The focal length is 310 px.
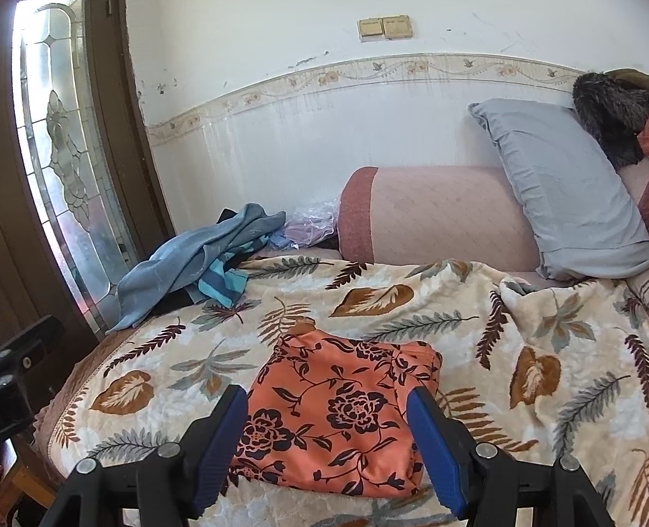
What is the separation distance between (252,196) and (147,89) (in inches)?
29.68

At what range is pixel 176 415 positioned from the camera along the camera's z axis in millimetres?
388

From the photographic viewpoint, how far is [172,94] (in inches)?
42.35

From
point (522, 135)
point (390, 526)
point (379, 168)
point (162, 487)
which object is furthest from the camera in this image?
point (379, 168)

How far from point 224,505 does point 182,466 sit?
0.300 m

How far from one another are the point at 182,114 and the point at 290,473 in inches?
53.20

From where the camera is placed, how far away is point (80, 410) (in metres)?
0.401

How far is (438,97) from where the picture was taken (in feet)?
2.703

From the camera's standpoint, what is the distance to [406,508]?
0.767ft

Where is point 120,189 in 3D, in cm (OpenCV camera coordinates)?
(-82.3, -33.3, 101.8)

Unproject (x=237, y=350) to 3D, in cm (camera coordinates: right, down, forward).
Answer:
(-16.1, 15.7, 53.2)

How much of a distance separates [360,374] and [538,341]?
1.033 feet

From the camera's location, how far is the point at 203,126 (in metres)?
1.114

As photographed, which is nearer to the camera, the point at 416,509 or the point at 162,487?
the point at 162,487

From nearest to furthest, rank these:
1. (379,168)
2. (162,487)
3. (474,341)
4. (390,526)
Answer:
1. (162,487)
2. (390,526)
3. (474,341)
4. (379,168)

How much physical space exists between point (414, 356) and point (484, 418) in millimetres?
134

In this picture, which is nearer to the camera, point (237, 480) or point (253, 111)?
point (237, 480)

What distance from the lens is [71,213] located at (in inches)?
31.79

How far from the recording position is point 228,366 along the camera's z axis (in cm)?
49.1

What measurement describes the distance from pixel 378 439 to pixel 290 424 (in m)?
0.102

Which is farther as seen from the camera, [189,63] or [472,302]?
[189,63]

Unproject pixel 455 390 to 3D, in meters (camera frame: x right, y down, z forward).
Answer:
(0.190, 0.177, 0.382)

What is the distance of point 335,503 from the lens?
0.253 meters
